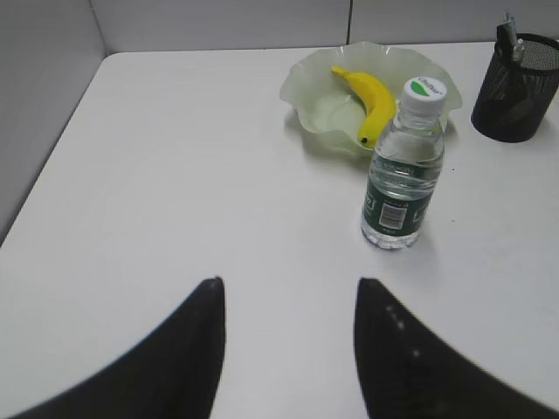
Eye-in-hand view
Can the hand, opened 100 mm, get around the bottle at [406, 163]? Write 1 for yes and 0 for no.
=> 1
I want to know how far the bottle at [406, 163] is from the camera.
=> Looks like 34.5 cm.
